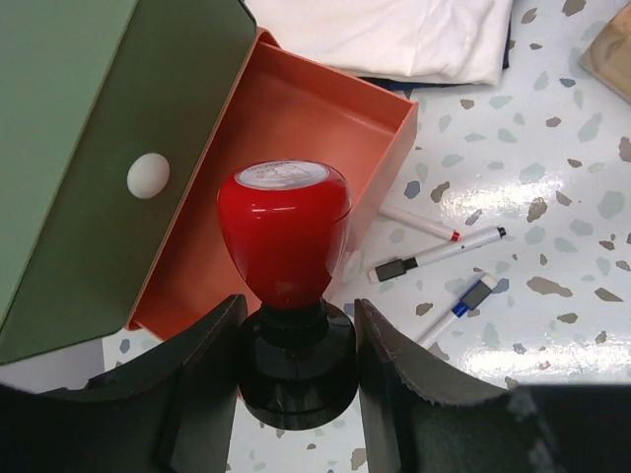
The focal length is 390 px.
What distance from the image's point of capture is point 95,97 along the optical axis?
0.14 meters

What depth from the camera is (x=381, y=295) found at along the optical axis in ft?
1.07

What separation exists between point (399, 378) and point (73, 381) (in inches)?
17.52

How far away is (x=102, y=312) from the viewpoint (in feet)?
0.64

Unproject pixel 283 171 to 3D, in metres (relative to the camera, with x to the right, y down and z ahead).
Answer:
(-0.010, -0.017, 0.099)

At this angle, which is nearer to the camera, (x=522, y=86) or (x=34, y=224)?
(x=34, y=224)

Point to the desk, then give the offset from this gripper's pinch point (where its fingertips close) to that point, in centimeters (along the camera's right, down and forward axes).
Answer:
(562, 188), offset (19.2, -6.3, 14.2)

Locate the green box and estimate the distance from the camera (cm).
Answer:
[80,129], 14.1 cm

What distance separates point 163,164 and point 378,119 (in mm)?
136

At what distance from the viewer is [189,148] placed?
0.19 meters

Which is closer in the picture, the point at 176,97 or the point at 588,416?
the point at 588,416

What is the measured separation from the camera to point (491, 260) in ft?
0.99

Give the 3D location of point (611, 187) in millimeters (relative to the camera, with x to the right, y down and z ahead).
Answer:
(215, -38, 281)

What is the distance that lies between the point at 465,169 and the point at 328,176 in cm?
24.7

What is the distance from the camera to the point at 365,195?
19.3cm

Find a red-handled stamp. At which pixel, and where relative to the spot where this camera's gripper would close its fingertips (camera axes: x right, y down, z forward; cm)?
(284, 227), offset (0.0, -2.7, -6.0)

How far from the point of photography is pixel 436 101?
32.0 cm

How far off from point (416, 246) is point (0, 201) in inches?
10.52

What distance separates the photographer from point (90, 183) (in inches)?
6.03

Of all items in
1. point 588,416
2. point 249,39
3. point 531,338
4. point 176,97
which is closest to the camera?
point 588,416
